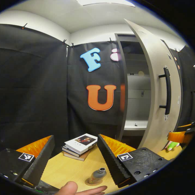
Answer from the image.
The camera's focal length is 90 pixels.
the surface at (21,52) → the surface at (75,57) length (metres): 0.684
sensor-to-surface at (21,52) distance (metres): 0.426
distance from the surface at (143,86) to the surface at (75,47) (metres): 1.026
